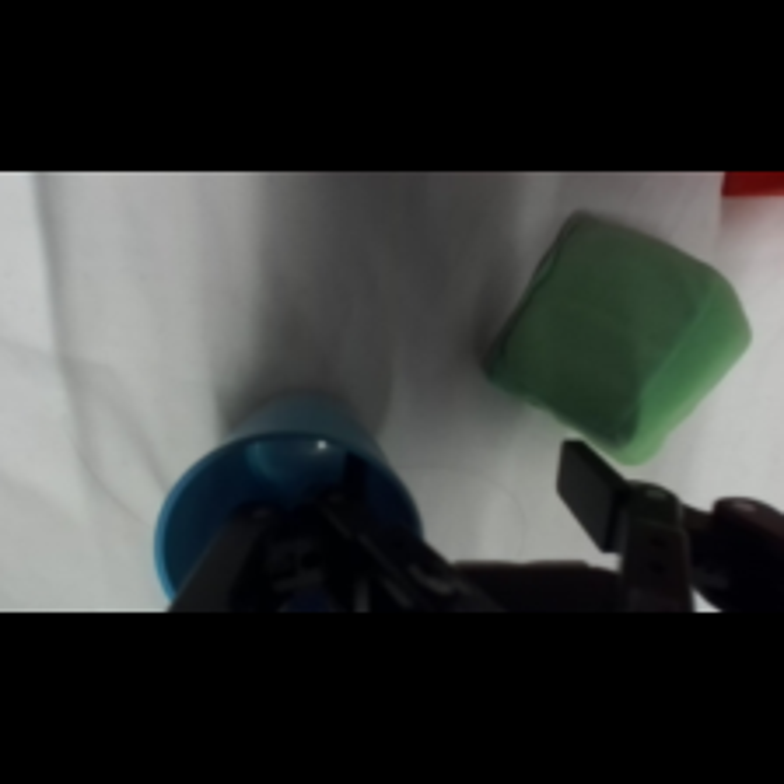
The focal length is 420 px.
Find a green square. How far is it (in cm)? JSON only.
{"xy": [617, 334], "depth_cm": 16.9}
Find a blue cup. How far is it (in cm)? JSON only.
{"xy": [295, 449], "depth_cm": 20.4}
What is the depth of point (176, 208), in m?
0.174
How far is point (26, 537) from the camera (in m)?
0.208
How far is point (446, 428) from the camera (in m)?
0.214
